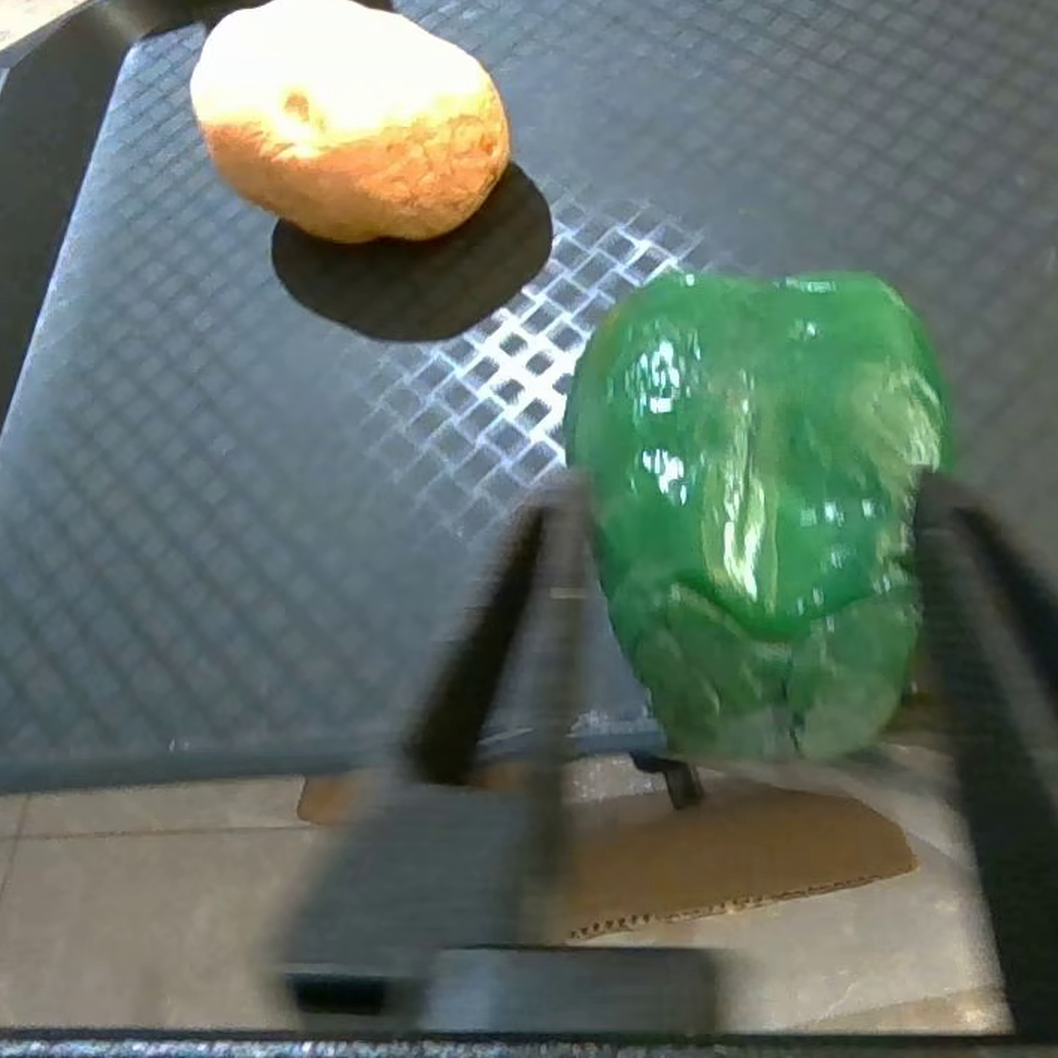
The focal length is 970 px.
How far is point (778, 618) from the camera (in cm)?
15.5
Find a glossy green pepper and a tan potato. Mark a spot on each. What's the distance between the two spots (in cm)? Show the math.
Glossy green pepper: at (757, 433), depth: about 16.6 cm
Tan potato: at (351, 120), depth: about 25.5 cm
Difference across the image: about 13.5 cm
Depth difference = 25.5 - 16.6 = 8.9 cm
Straight-line distance = sqrt(difference across the image^2 + depth difference^2) = sqrt(13.5^2 + 8.9^2) = 16.2 cm
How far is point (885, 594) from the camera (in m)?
0.16
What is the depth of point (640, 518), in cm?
16.6
